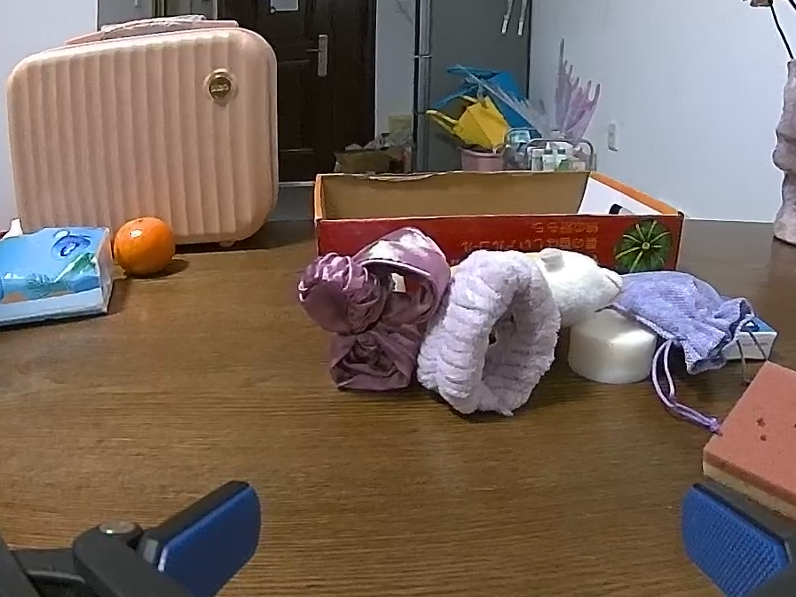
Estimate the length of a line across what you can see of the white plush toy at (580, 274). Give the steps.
Real size: about 3.9 cm
Edge pixels: (572, 252), (595, 313)
Size in the image = sqrt((595 - 572)^2 + (313 - 252)^2) = 65 px
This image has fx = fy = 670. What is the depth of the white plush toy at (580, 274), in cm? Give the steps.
Depth = focal length * real size / size in the image = 670 * 3.9 / 65 = 40.2 cm
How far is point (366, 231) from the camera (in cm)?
51.6
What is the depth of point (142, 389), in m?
0.389
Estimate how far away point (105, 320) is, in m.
0.491
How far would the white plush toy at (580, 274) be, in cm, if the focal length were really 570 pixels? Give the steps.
Depth = focal length * real size / size in the image = 570 * 3.9 / 65 = 34.2 cm
